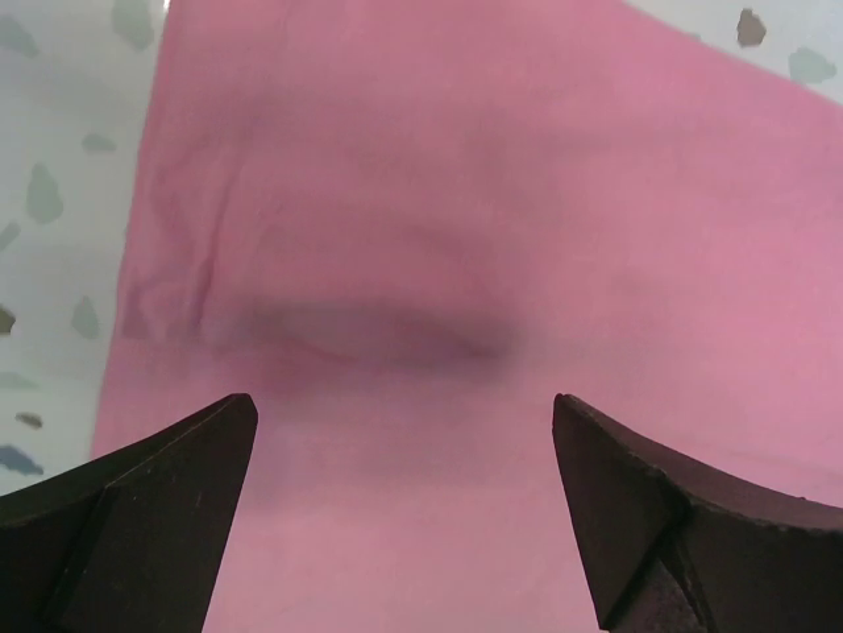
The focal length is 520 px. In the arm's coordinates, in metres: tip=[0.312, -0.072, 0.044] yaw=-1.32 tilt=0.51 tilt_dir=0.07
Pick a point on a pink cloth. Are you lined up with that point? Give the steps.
Pink cloth: at (551, 177)
Going straight down, the gripper lands at: (395, 360)
Offset right in the image ≈ 0.050 m
Offset up in the image ≈ 0.062 m
Image right, in the arm's axes = (cos(yaw), sin(yaw)) = (cos(-1.32), sin(-1.32)) = (0.248, -0.969)
Image up, in the arm's axes = (-sin(yaw), cos(yaw)) = (0.969, 0.248)
Move = offset right * image right + offset up * image up = 0.050 * (0.248, -0.969) + 0.062 * (0.969, 0.248) = (0.072, -0.033) m
New position = tip + move = (0.312, -0.072) + (0.072, -0.033) = (0.384, -0.105) m
Distance to move = sqrt(0.072^2 + (-0.033)^2) = 0.079 m
Lined up (within 0.02 m)? 0.079 >= 0.02, so no
